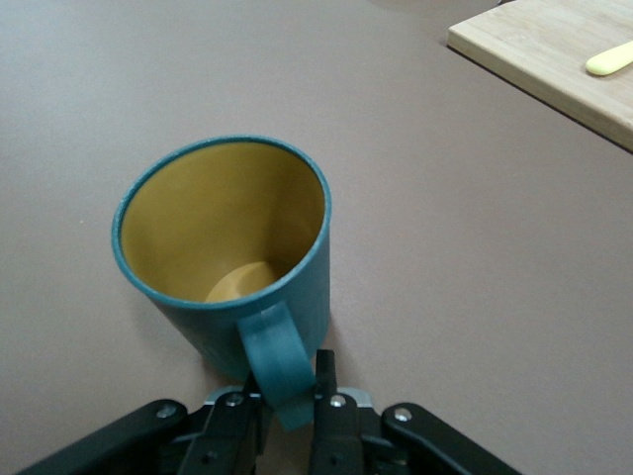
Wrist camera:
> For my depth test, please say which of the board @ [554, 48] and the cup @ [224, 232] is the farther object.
the board
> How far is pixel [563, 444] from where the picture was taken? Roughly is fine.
0.18 m
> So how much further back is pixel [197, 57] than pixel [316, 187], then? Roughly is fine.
0.24 m
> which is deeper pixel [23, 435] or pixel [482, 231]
pixel [482, 231]
